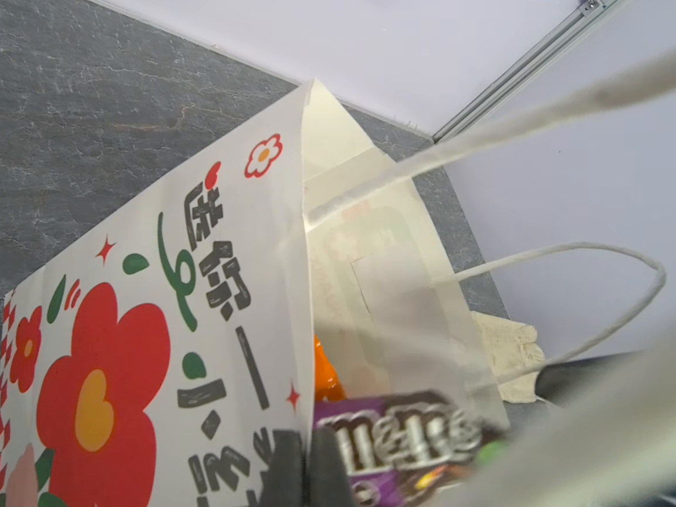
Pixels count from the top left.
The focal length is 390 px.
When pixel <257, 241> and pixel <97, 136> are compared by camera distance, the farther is pixel <97, 136>.
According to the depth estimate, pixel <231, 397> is 121 mm from the camera.
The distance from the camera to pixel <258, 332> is 118 mm.
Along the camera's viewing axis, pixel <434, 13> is 690 mm out.
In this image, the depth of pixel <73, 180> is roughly 357 mm.
